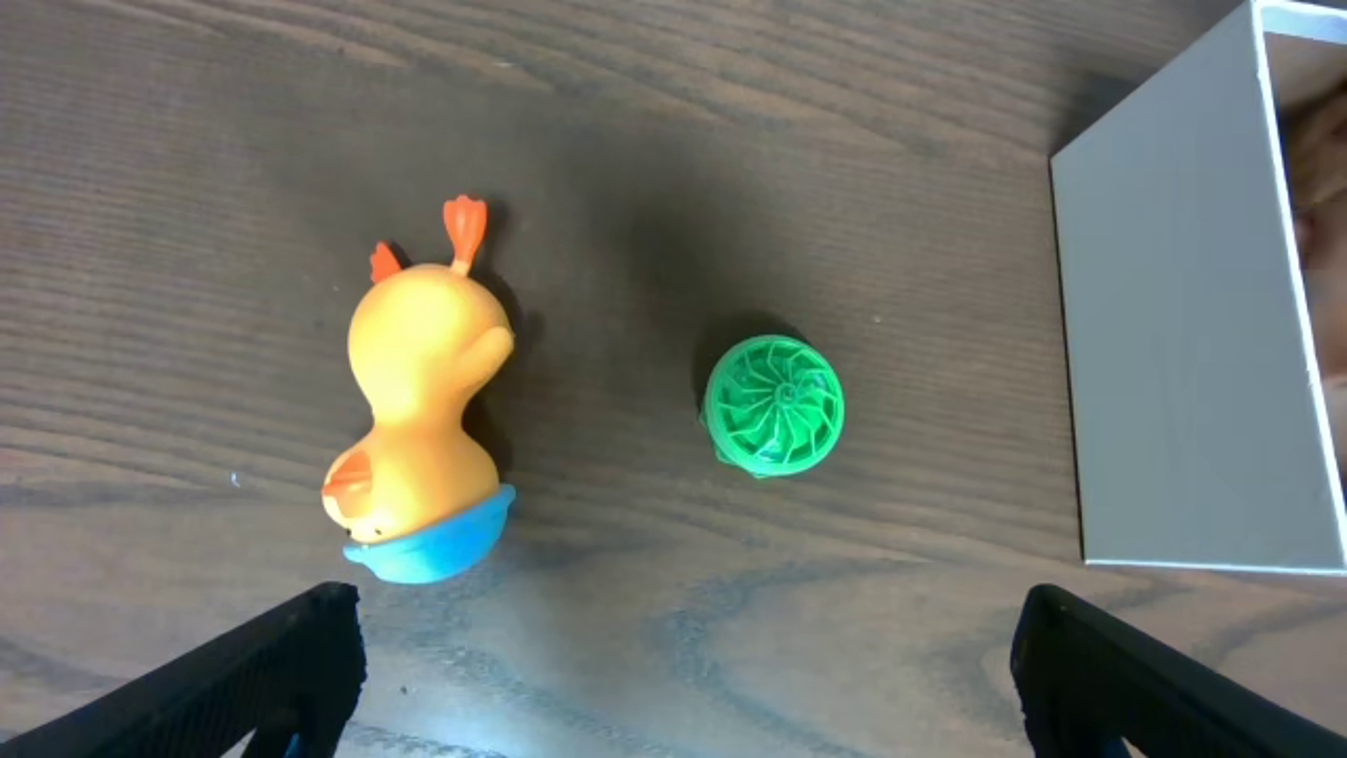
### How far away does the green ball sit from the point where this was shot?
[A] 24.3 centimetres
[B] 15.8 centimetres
[A] 24.3 centimetres

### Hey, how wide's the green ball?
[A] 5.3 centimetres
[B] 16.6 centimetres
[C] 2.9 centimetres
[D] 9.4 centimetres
[A] 5.3 centimetres

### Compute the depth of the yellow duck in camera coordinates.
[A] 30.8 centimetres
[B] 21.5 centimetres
[B] 21.5 centimetres

